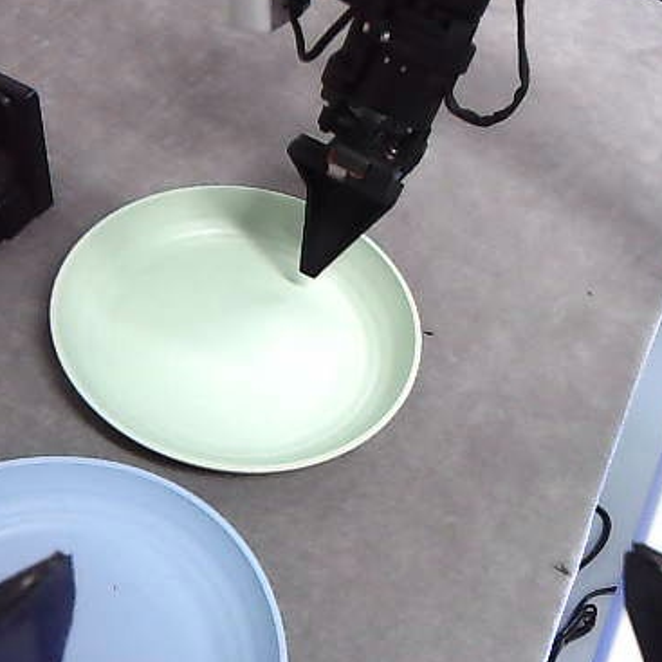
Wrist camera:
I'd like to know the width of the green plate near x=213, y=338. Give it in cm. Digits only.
20.0
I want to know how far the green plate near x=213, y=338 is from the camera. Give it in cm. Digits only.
46.3
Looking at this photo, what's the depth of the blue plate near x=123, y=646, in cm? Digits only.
9.6
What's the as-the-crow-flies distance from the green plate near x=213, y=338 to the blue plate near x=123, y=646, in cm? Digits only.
37.6
